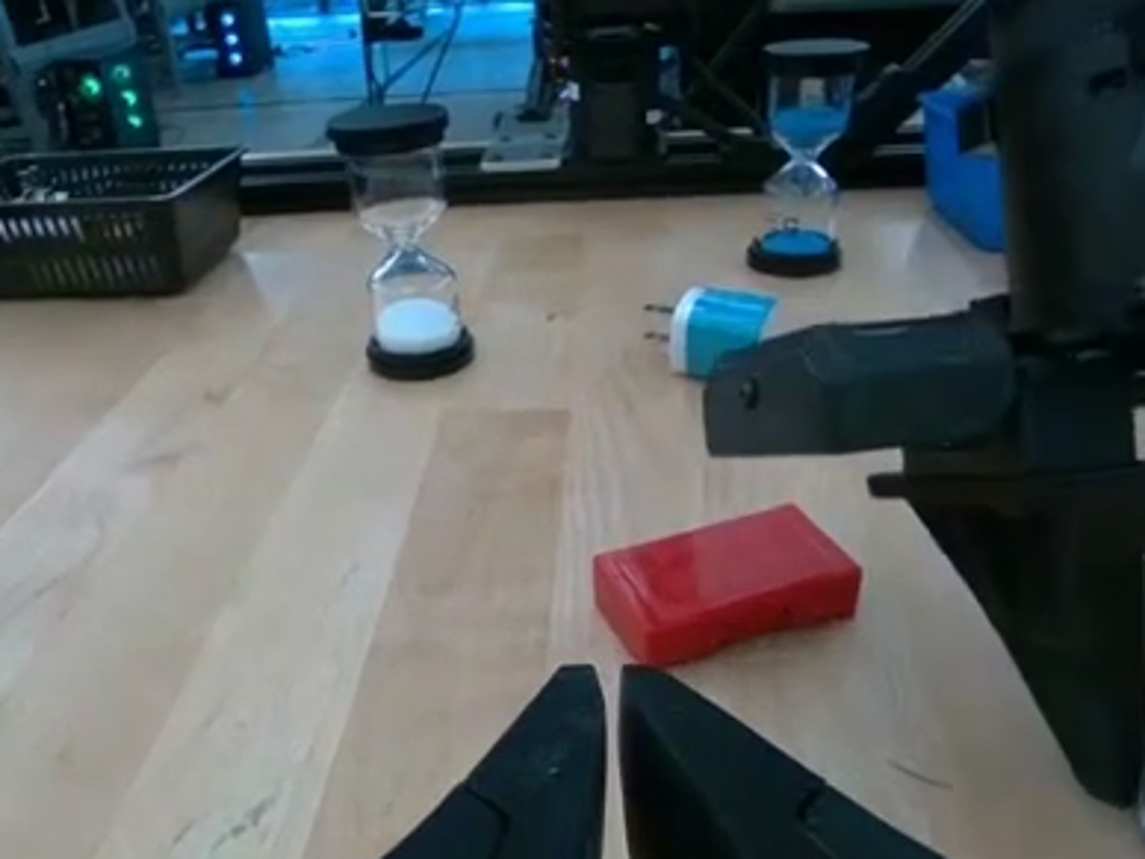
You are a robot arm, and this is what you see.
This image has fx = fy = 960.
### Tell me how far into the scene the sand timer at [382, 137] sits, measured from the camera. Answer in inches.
Maybe 13.6 inches.

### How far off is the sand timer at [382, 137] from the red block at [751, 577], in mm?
approx 215 millimetres

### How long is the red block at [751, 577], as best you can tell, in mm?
Probably 65 millimetres.

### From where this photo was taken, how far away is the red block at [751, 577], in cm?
I'd estimate 24.4 centimetres.

